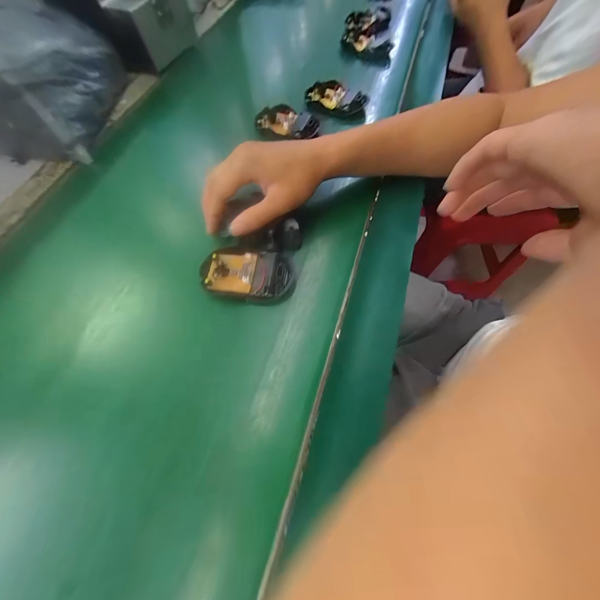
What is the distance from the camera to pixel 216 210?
26.5 cm

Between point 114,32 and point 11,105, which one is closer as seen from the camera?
point 11,105

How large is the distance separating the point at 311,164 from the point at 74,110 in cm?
36.9

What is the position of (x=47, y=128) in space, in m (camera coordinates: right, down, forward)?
(-0.342, -0.233, 0.349)

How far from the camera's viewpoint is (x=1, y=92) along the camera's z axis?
33.2cm

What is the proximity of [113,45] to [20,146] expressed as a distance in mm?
226

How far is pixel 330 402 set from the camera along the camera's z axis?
8.78 inches

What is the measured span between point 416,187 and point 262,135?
21.5cm

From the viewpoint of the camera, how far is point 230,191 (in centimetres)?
25.1

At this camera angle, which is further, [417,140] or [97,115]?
[97,115]

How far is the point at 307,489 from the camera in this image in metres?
0.189

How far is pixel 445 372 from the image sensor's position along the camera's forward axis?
0.360 meters

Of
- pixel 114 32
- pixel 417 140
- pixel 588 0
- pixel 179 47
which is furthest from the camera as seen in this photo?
pixel 179 47

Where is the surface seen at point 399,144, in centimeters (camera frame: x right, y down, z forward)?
(10.2, -16.0, 26.4)

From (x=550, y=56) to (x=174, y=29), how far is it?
1.954 ft

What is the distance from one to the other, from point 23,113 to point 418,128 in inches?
19.60

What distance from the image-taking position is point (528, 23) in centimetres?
51.9

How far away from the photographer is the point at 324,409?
0.221 m

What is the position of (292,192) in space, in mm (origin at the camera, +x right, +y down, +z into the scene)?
(-7, -104, 250)

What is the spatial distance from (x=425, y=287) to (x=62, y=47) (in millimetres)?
628

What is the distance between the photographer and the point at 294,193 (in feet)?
0.826

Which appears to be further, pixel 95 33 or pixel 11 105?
pixel 95 33

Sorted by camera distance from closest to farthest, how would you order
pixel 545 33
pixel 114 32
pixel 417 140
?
pixel 417 140 → pixel 545 33 → pixel 114 32
